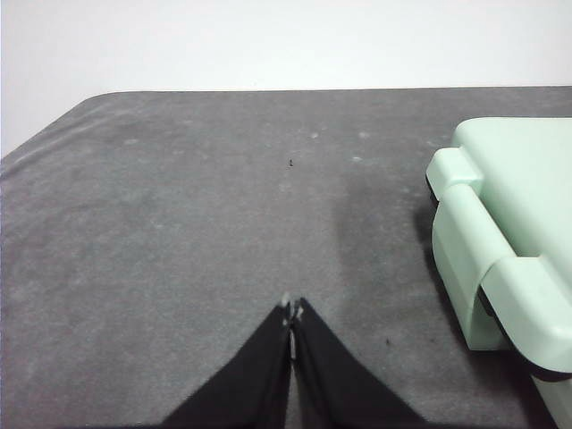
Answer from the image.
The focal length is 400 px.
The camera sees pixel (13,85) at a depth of 69.4 centimeters.
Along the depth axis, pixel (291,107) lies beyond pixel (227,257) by 29.5 centimeters.
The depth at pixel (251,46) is 65.9 centimeters.
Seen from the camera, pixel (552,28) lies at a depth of 63.6 centimeters.
